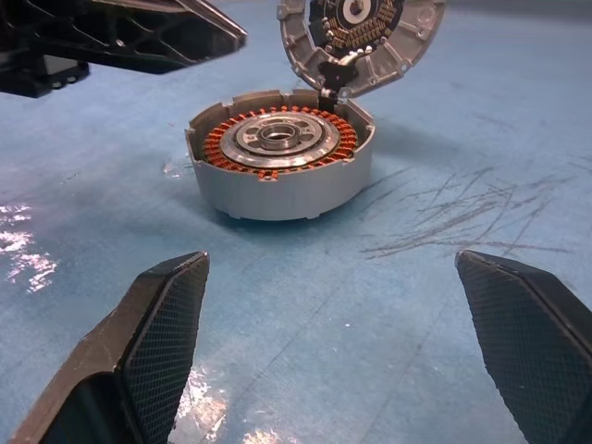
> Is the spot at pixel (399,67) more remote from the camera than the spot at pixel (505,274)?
yes
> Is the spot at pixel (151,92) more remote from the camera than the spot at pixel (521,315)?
yes
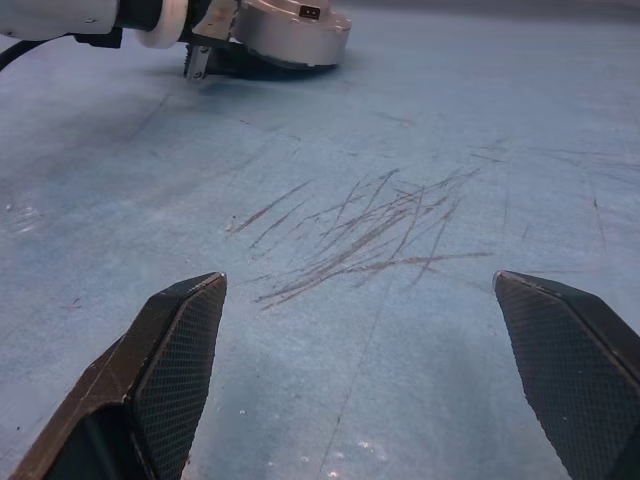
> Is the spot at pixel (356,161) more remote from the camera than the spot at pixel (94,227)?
yes
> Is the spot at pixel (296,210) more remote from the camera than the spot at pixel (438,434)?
yes
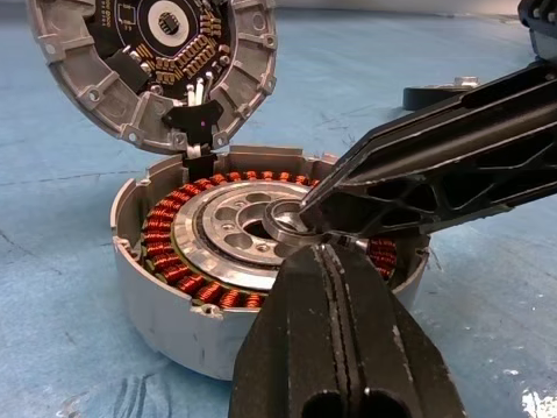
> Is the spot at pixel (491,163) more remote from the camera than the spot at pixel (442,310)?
no
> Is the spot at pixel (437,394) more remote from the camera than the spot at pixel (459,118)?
no
